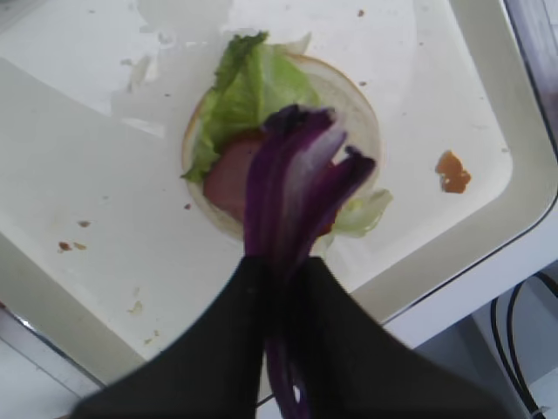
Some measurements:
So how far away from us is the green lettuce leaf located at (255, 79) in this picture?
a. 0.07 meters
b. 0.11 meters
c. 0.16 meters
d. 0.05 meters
c
